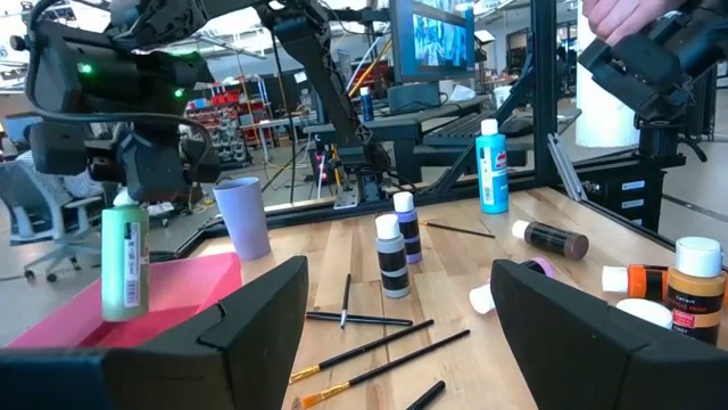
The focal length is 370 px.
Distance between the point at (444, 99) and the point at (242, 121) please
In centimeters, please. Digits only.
347.2
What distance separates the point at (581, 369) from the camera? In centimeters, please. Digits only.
6.9
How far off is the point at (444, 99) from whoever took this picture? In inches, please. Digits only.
48.2
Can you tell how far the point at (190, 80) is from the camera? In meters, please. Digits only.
0.406
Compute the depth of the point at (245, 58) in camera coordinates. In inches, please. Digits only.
158.7
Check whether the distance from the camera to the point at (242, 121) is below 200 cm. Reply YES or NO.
NO.
